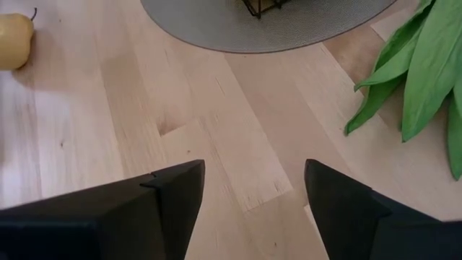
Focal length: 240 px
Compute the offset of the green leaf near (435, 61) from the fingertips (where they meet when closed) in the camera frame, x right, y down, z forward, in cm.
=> [13.7, -6.7, 5.8]
